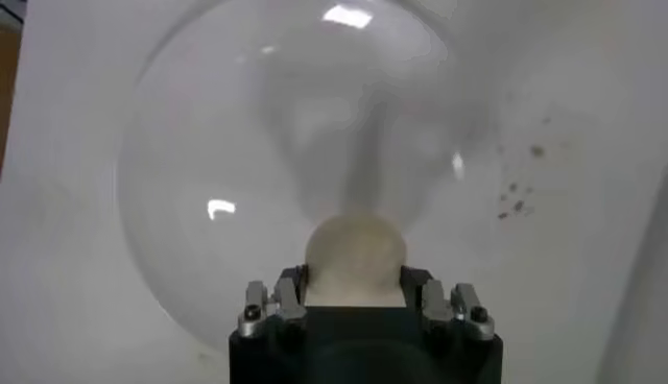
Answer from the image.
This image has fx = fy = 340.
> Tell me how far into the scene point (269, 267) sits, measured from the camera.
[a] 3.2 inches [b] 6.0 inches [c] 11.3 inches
c
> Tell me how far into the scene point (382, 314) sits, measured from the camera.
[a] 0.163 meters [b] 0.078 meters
a
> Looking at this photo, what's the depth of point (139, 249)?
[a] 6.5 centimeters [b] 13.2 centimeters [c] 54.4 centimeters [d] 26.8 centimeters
d
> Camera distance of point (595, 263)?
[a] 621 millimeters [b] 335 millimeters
b
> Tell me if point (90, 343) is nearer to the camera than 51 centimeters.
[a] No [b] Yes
b
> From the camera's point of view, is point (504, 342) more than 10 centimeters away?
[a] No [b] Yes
b
